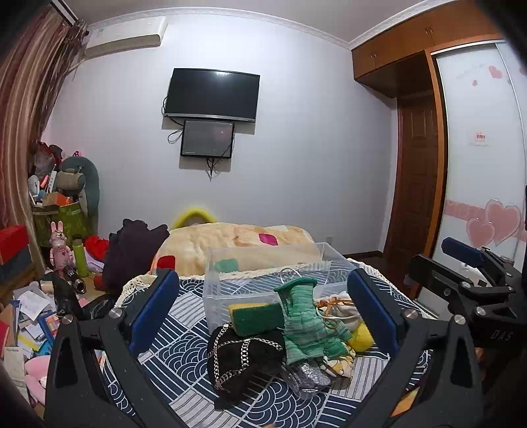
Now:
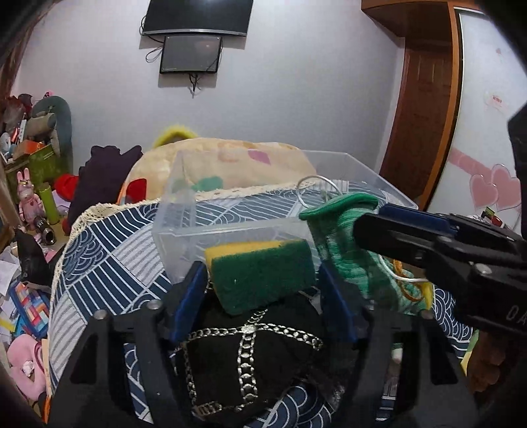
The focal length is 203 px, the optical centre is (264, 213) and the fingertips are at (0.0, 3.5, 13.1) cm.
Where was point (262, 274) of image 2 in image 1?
[257, 319]
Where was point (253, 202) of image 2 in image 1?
[258, 281]
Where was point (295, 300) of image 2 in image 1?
[273, 332]
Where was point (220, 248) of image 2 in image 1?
[236, 304]
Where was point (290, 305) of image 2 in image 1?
[270, 334]
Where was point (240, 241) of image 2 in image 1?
[247, 302]
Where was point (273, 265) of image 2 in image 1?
[262, 315]
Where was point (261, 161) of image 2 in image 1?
[270, 244]
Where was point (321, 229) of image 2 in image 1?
[284, 296]
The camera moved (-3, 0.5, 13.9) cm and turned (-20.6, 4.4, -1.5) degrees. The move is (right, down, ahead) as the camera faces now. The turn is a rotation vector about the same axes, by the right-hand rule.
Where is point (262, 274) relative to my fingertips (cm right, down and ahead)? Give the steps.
Match in image 1: (257, 319)
Lens distortion: too large to triangulate
Depth ≈ 11.1 cm
Right of the camera ≈ -0.1 cm
Down from the camera ≈ 3.5 cm
From the fingertips = (right, down, depth) - fingertips = (-0.1, 3.5, 11.1) - (0.0, 3.5, 13.1) = (-0.1, 0.0, -2.0) cm
Between the fingers? yes
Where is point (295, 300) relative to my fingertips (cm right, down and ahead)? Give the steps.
Match in image 1: (273, 332)
Lens distortion: too large to triangulate
Depth ≈ 11.5 cm
Right of the camera ≈ 1.9 cm
Down from the camera ≈ 5.4 cm
From the fingertips = (right, down, depth) - fingertips = (1.9, 5.4, 11.5) - (0.0, 3.5, 13.1) = (1.9, 1.9, -1.6) cm
Between the fingers? maybe
